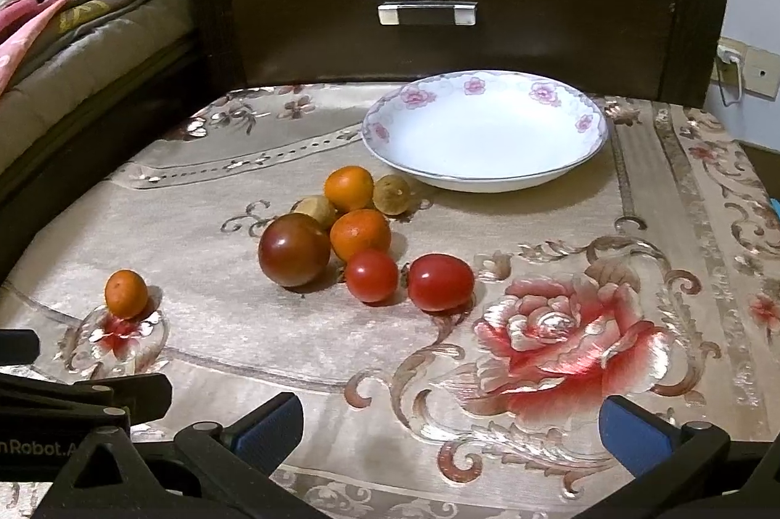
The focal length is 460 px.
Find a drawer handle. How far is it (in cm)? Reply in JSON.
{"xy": [397, 13], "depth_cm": 35.7}
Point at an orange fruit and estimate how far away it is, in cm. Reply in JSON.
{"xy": [362, 229], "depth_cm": 24.6}
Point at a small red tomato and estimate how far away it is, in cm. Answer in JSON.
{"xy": [441, 279], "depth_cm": 22.4}
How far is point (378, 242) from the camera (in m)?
0.249
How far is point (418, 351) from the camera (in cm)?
22.1
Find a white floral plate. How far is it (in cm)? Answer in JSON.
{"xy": [472, 130], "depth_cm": 35.3}
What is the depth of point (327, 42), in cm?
40.3
